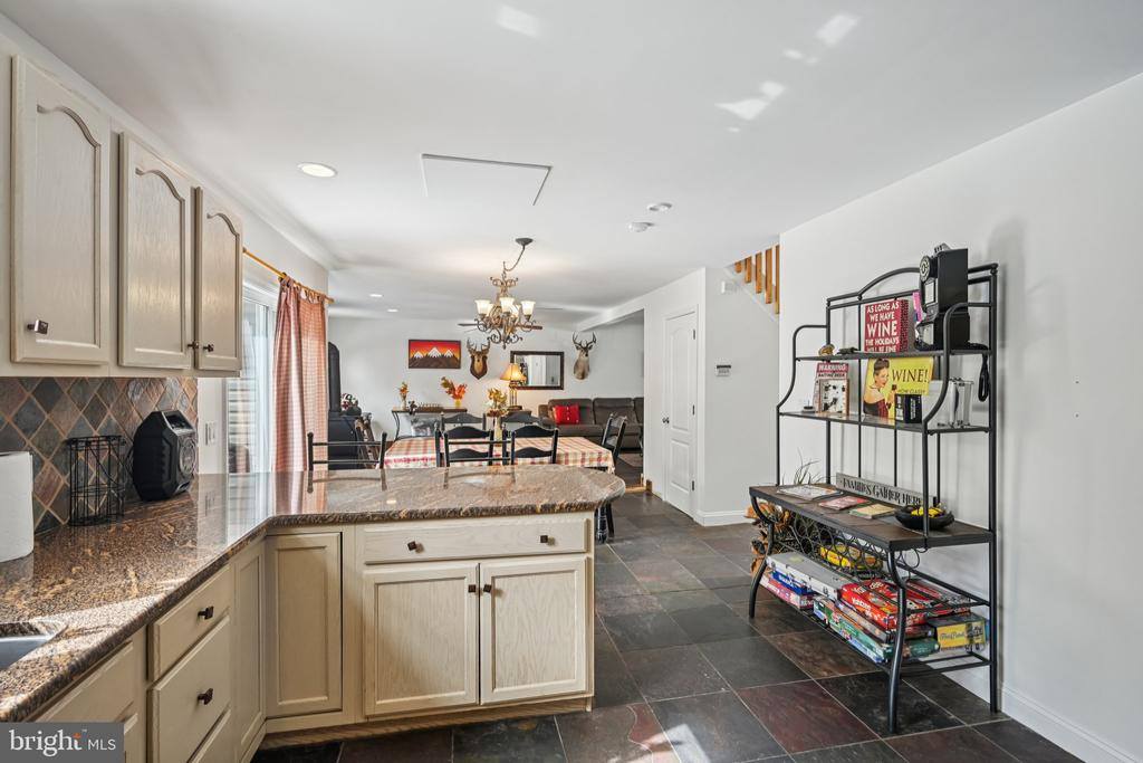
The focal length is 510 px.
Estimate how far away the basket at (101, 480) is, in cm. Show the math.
Edges: (96, 435), (96, 524)
Actual span ~ 29.9 cm
Apparent span = 524 - 435 = 89 px
Depth = focal length * actual span / apparent span = 510 * 29.9 / 89 = 171.3 cm
